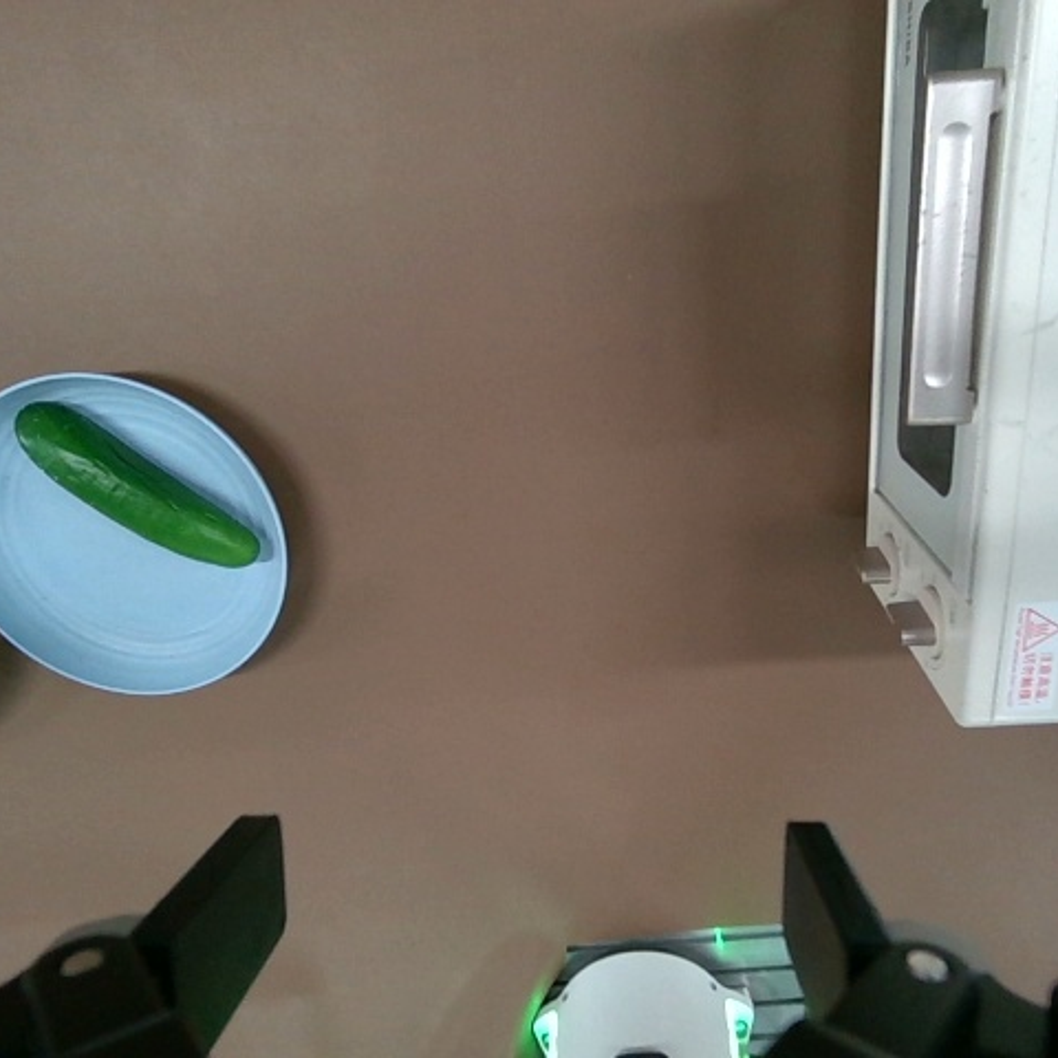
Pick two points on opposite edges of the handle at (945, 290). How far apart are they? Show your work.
Actual span ≈ 13.2 cm
Endpoints: (933, 424), (965, 73)
Span in pixels = √((965 - 933)² + (424 - 73)²) = 352 px
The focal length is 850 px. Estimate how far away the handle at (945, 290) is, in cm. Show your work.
Distance = focal length × actual span / span in pixels = 850 × 13.2 / 352 = 31.9 cm
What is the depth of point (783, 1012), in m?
0.740
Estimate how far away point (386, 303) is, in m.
0.518
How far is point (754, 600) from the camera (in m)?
0.594
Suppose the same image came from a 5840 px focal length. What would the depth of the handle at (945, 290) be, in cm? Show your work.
Distance = focal length × actual span / span in pixels = 5840 × 13.2 / 352 = 219.0 cm
